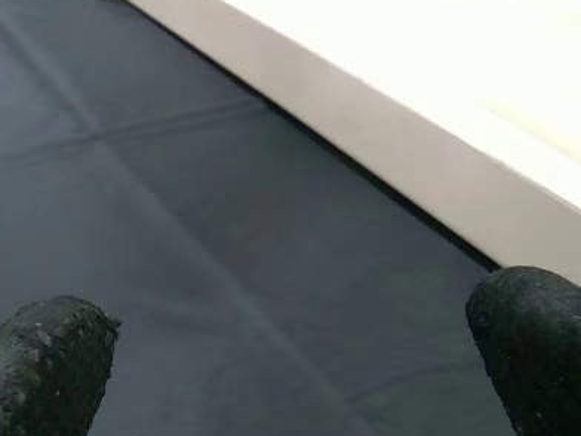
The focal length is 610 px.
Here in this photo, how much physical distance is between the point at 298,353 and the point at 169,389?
0.135ft

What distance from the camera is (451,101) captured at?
0.22 metres

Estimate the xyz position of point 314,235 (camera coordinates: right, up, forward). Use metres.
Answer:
(0.009, -0.006, 0.226)

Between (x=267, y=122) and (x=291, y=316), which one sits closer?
(x=291, y=316)

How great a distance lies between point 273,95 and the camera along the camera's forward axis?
0.29m

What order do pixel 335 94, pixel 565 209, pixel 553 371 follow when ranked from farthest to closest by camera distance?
pixel 335 94
pixel 565 209
pixel 553 371

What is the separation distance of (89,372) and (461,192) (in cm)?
16.0

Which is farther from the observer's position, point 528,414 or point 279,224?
point 279,224

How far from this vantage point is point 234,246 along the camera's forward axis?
21.8 centimetres

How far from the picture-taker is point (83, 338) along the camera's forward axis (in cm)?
8.5

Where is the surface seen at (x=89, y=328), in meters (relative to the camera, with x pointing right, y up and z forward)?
(-0.030, -0.017, 0.088)

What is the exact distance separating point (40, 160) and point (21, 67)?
0.08 m

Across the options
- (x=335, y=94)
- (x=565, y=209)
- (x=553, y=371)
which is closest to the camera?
(x=553, y=371)

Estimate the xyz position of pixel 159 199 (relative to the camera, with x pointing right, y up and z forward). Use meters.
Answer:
(-0.052, 0.007, 0.235)

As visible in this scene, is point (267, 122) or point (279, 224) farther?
point (267, 122)

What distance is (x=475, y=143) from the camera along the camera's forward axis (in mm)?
207

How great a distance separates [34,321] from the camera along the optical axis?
0.260 ft

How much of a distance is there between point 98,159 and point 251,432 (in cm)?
14.1

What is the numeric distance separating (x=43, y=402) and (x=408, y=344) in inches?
5.41

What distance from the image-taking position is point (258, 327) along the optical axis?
0.623 feet

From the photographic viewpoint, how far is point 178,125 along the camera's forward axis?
27.7cm

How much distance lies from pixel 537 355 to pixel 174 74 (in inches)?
10.58

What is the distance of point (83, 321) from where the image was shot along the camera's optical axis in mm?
86
